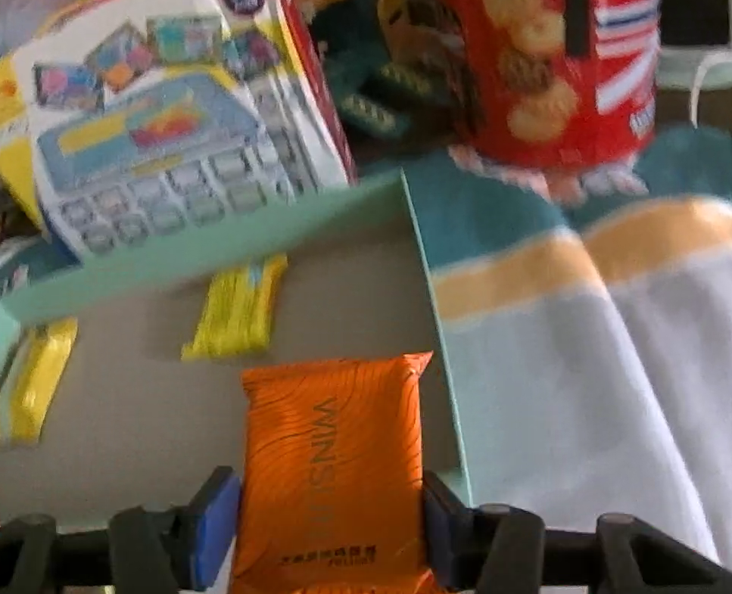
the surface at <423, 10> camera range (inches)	28.3
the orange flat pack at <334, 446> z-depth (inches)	5.7
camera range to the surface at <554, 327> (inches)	13.3
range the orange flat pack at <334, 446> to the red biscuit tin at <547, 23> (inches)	13.3
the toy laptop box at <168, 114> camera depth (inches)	16.5
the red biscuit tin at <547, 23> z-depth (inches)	13.7
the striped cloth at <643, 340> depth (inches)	12.4
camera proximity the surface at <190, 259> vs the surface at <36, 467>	surface at <36, 467>
